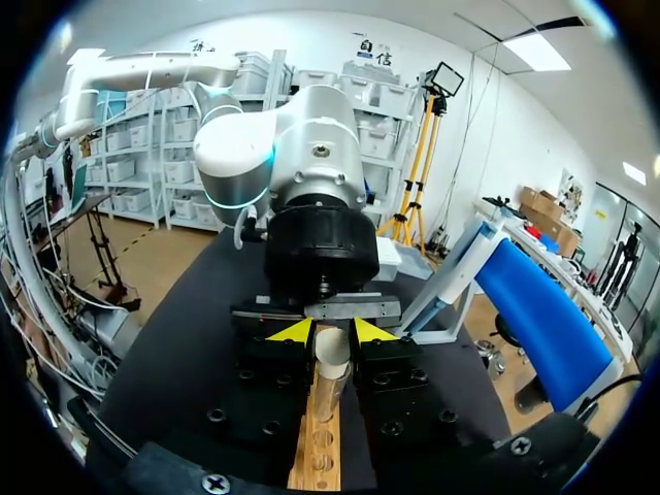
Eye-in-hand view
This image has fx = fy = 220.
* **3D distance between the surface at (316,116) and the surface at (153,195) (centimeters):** 251.6
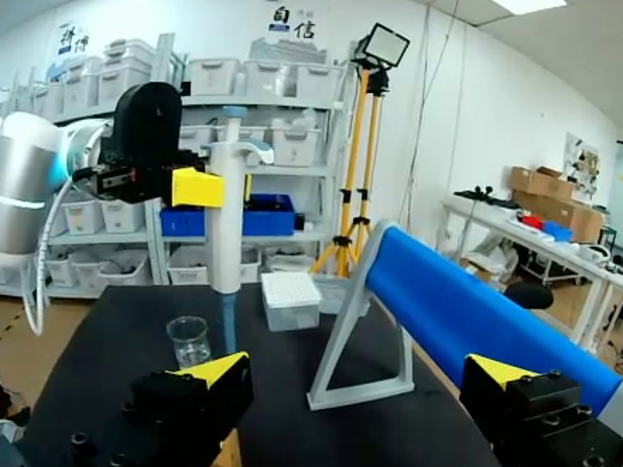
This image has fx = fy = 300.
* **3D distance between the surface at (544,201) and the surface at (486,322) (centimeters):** 317.2
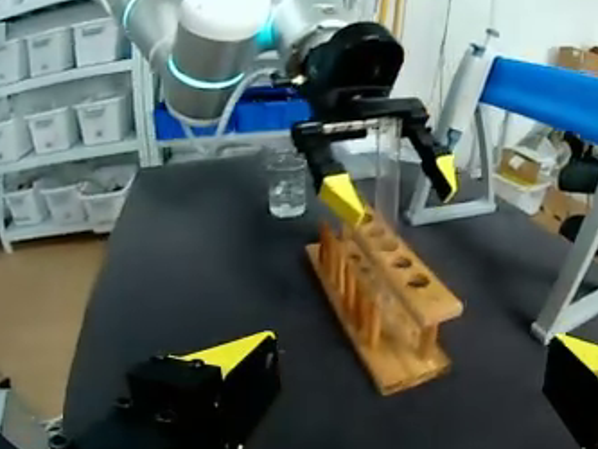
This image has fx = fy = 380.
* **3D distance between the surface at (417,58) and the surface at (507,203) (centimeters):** 225.9
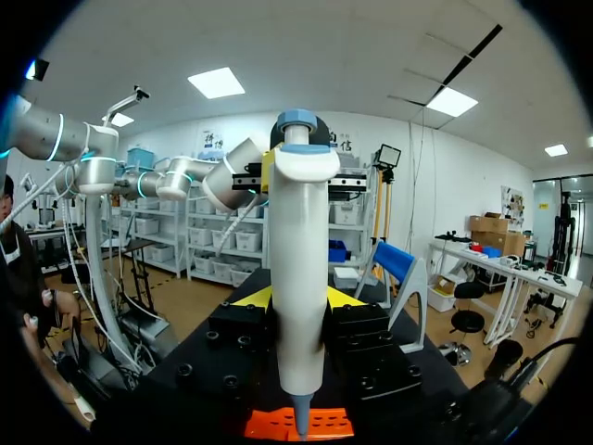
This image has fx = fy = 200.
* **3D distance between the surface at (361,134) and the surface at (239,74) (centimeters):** 190.1
